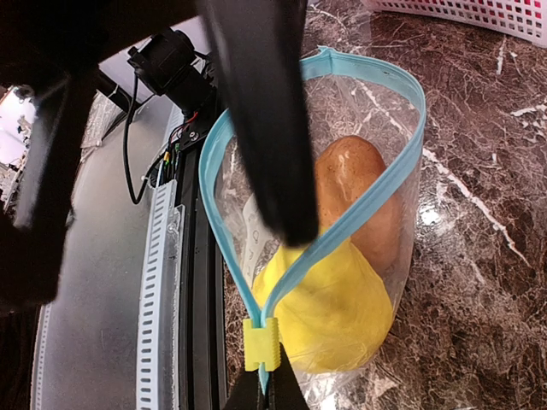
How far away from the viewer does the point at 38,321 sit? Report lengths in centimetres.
47.9 cm

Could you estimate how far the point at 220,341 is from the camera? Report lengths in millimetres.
235 mm

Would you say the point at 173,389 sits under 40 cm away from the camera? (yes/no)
Yes

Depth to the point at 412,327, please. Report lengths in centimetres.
16.4 cm

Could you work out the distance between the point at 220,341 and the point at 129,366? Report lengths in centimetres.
13.9 cm

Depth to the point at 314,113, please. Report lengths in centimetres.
30.7 cm

